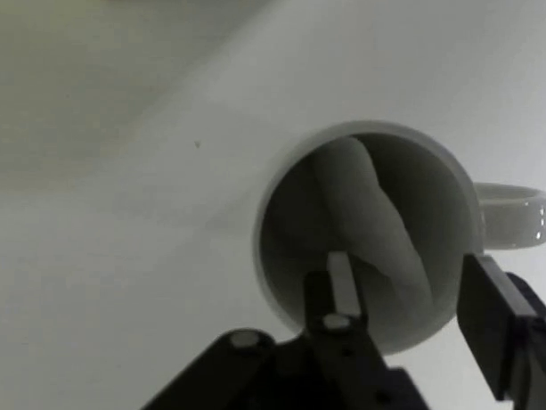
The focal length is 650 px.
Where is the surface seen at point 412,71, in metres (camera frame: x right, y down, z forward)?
(0.063, -0.059, 0.290)

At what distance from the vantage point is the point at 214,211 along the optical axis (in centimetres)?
29.6

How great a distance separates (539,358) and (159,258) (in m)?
0.206

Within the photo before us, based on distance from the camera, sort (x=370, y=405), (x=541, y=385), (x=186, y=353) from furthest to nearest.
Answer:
(x=186, y=353) > (x=541, y=385) > (x=370, y=405)

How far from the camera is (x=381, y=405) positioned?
0.316 ft

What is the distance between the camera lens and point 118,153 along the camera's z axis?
0.291 metres

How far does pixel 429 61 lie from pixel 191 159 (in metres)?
0.115

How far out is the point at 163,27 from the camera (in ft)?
0.931

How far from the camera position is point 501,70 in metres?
0.291

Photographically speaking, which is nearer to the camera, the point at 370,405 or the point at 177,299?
the point at 370,405

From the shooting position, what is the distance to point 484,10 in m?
0.287

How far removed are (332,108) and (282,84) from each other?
0.081 feet

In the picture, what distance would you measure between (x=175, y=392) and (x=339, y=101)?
20.5 centimetres

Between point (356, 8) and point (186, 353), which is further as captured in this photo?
point (186, 353)

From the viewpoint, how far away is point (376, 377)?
10.3 centimetres

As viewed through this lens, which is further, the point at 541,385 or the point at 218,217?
the point at 218,217

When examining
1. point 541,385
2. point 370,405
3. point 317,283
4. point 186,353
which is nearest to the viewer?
point 370,405

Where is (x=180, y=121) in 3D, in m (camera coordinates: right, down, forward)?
(-0.041, -0.037, 0.290)

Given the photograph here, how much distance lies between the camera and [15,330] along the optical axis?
30.1 centimetres

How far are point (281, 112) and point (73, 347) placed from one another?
0.144 metres

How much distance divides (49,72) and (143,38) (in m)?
0.043

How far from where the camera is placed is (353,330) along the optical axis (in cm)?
12.5

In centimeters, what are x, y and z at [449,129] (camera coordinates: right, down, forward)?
(8.0, -3.4, 29.4)
